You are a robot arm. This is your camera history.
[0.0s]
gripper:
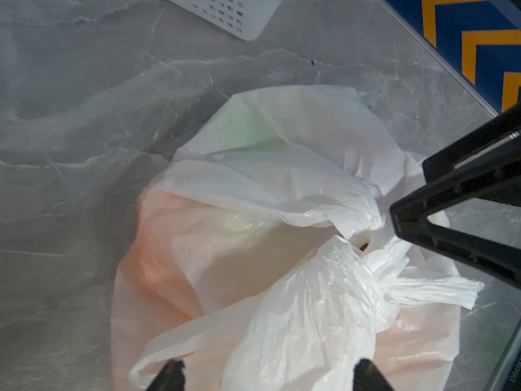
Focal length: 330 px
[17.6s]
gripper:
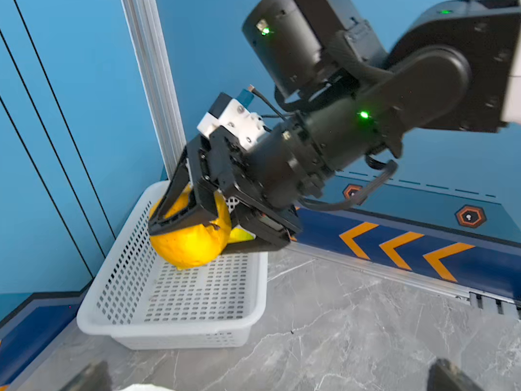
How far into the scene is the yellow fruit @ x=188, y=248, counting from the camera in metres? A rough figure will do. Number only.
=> 0.30
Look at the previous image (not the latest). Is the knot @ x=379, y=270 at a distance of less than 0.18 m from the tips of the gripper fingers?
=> Yes
